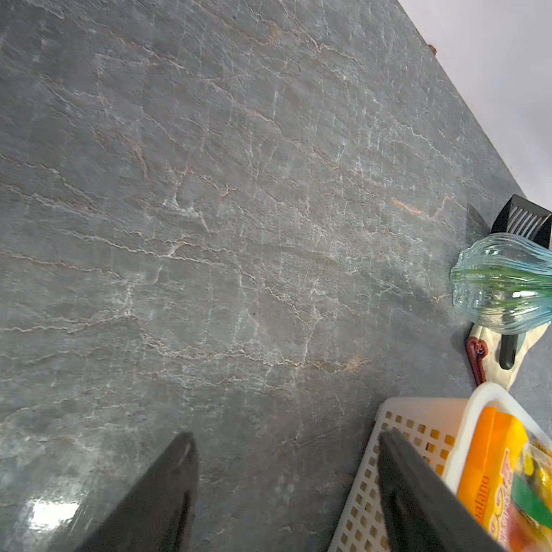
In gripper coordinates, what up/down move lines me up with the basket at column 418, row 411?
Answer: The up/down move of the end effector in its own frame that lines it up with the basket at column 418, row 411 is 5.3 inches down.
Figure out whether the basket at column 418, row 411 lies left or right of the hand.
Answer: To grasp the basket at column 418, row 411, the jaws have to slide right.
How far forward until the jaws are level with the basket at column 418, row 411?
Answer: Moving straight along its axis, the tool tip reaches the level of the basket at column 418, row 411 after 5.0 inches.
